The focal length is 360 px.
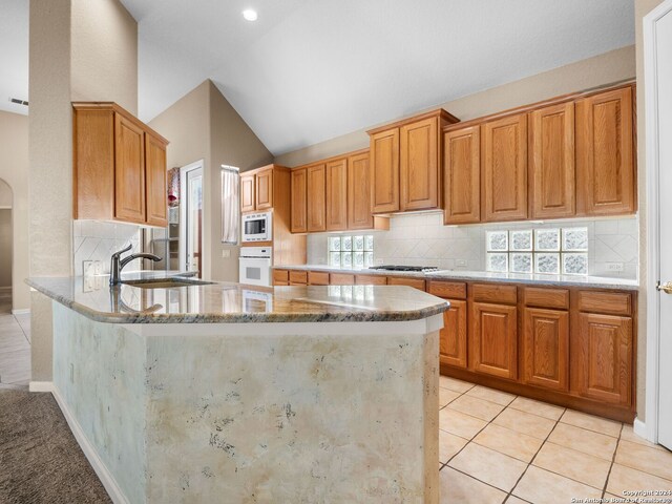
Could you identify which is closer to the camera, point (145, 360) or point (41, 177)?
point (145, 360)

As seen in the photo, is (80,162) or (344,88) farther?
(344,88)

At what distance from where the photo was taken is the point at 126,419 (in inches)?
52.9

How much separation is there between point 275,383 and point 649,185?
234 centimetres

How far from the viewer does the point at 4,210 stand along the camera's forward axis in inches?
339

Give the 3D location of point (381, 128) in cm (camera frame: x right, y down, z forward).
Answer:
(50, -135, 394)

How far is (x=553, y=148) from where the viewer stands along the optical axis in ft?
9.38

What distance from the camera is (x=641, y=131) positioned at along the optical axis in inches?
84.9

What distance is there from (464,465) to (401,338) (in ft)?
3.85

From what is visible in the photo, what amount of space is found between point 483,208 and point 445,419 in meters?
1.83

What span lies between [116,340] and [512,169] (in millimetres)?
3080

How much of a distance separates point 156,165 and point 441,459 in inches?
129

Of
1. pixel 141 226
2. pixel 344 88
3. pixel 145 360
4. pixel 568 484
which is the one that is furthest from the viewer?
pixel 344 88

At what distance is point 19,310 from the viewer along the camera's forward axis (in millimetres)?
6039

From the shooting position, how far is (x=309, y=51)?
418cm

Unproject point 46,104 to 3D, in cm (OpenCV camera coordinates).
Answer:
(-225, -115, 279)

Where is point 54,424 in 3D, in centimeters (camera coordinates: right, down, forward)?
(-180, 110, 230)

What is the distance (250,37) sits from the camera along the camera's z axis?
4348 millimetres

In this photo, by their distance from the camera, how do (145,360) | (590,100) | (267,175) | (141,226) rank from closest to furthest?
(145,360) < (590,100) < (141,226) < (267,175)

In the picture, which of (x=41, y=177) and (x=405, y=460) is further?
(x=41, y=177)

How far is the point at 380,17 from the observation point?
3.47 m

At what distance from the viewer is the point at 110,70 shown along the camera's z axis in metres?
3.27

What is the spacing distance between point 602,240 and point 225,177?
474 cm
